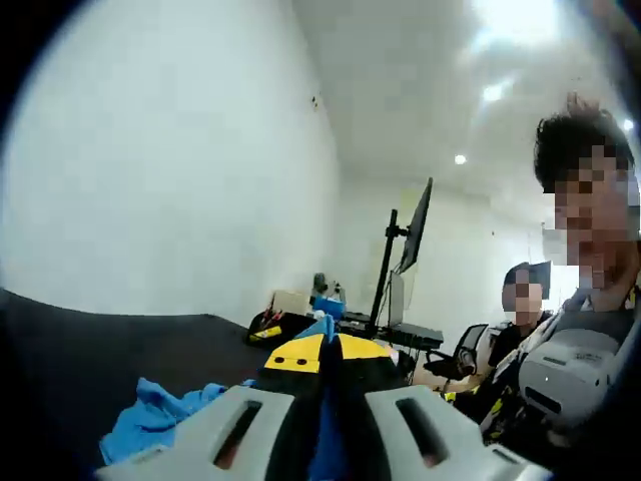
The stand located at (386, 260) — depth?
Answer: I'd estimate 105 centimeters.
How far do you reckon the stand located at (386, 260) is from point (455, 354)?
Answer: About 129 centimeters.
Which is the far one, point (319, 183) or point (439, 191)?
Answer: Probably point (439, 191).
